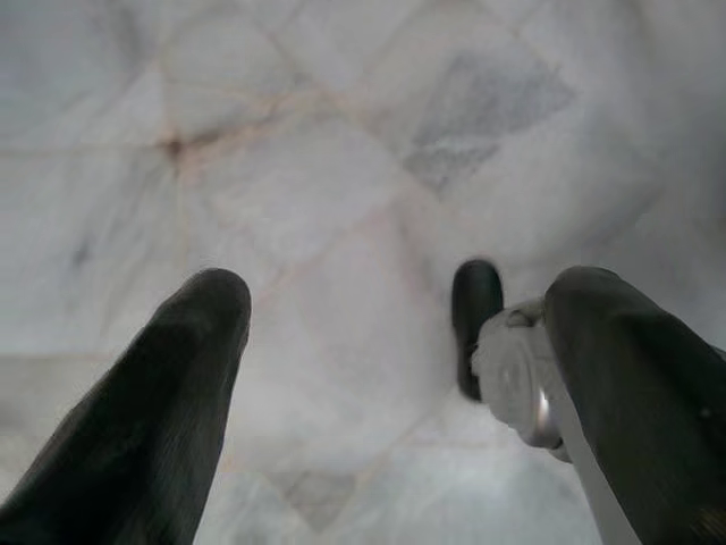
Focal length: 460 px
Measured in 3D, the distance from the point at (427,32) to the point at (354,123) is 162 millimetres.
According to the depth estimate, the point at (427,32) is 634 millimetres from the camera.
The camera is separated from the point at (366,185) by 639 millimetres.
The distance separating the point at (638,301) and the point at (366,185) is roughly 576 millimetres.
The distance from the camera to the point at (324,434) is 637 millimetres.
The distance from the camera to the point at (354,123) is 640 millimetres.
